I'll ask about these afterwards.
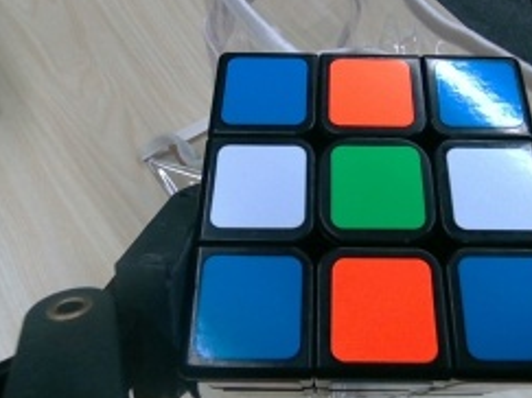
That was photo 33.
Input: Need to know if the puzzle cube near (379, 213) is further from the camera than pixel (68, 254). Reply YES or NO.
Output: NO.
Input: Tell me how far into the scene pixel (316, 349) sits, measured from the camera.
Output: Looks like 68 millimeters.
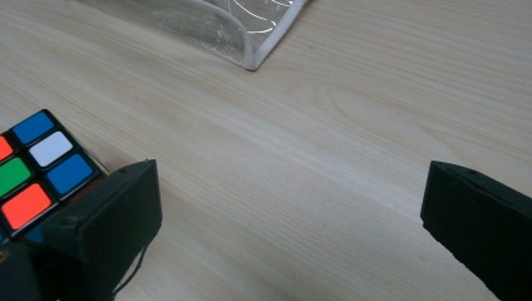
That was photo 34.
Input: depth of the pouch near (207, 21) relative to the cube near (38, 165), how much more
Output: Estimated 147 millimeters.
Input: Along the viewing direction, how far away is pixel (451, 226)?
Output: 75 millimeters from the camera.
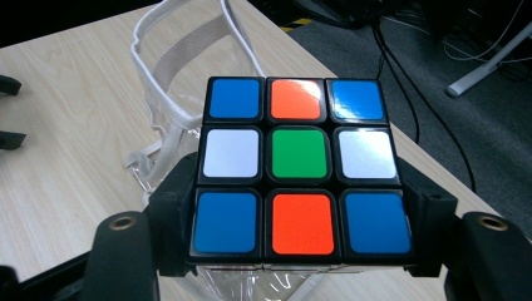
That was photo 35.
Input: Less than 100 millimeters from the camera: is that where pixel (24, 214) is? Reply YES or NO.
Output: NO.
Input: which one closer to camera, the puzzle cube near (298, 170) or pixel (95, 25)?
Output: It's the puzzle cube near (298, 170).
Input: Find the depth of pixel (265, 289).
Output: I'd estimate 281 millimeters.
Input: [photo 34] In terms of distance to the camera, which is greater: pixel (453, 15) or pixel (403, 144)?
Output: Looks like pixel (453, 15).
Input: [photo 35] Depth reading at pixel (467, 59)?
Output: Depth: 1731 millimeters.
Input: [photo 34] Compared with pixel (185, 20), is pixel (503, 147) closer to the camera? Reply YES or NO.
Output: YES.
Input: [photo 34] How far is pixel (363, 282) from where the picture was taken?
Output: I'd say 138 millimeters.
